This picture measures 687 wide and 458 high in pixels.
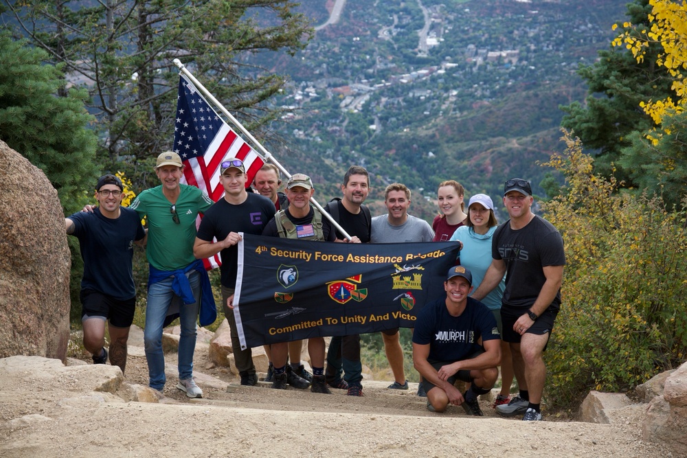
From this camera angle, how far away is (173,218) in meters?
7.09

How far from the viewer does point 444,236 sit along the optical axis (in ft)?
25.8

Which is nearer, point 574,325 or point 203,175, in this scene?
point 574,325

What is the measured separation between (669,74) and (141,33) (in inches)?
595

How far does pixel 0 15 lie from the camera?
16.2 meters

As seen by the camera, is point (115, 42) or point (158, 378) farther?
point (115, 42)

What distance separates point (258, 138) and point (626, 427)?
1609 centimetres

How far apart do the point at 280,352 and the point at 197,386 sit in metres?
0.98

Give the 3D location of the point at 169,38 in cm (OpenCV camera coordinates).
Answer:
(-484, -529, 1908)

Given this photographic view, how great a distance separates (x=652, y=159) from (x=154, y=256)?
7.31 meters

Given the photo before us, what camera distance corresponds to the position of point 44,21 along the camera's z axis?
77.7ft

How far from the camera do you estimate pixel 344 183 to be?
7.64 meters

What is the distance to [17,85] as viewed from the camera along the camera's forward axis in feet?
28.2

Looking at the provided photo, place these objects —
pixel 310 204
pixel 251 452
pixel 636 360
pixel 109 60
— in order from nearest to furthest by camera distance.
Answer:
pixel 251 452, pixel 636 360, pixel 310 204, pixel 109 60

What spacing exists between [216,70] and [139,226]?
47.2 ft

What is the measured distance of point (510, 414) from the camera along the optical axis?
6.73 metres

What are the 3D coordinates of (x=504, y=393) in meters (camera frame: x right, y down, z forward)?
(1.72, 1.76, 7.31)

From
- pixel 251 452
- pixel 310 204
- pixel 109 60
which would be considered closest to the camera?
pixel 251 452

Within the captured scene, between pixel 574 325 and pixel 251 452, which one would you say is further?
pixel 574 325

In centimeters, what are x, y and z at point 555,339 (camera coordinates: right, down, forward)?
(222, 116, 720)

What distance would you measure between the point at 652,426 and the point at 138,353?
7334mm

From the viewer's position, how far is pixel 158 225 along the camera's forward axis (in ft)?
23.3

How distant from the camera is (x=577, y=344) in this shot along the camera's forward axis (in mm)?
6738
